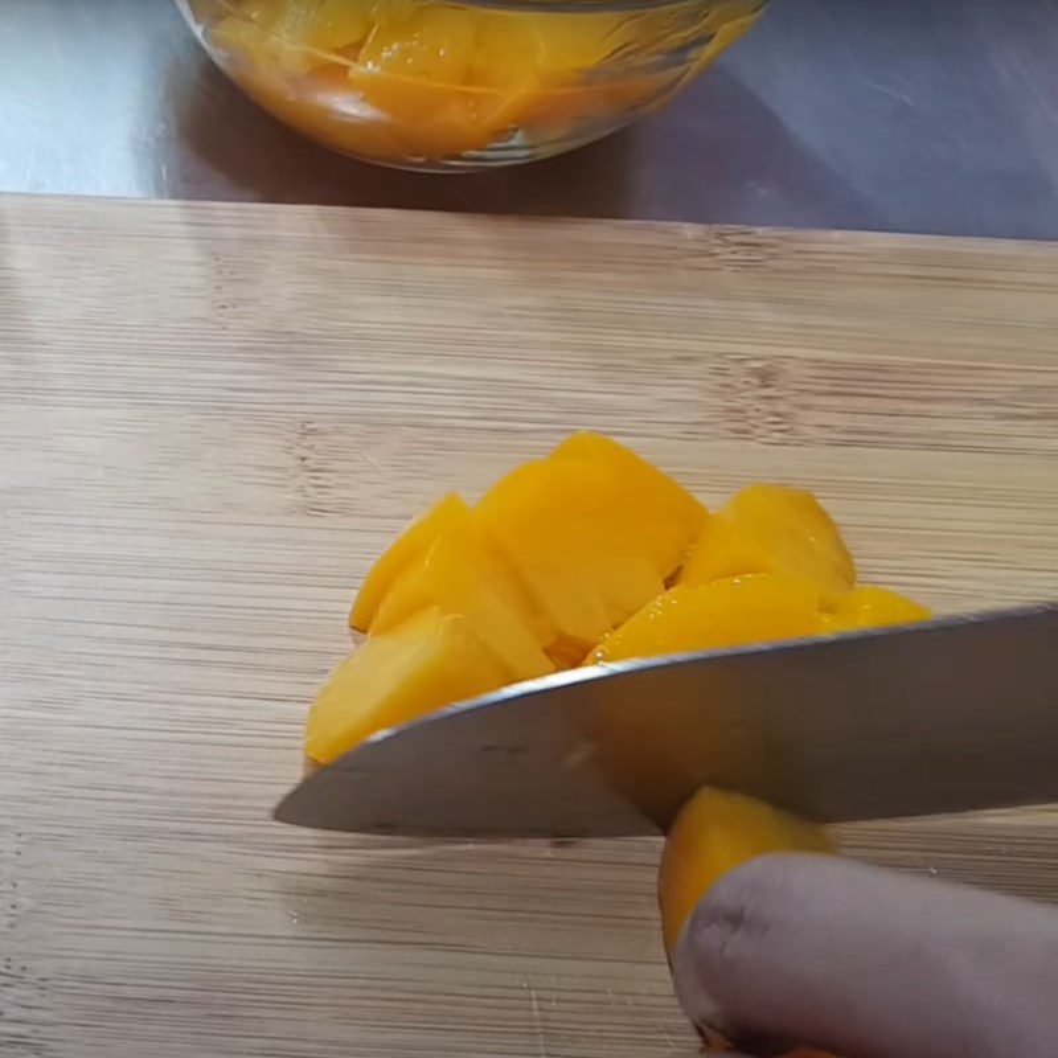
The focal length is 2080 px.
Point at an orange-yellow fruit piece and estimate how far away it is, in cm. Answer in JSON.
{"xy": [716, 616], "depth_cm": 35.3}
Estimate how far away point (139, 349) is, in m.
0.413
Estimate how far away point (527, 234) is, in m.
0.443
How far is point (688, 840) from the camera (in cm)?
34.6
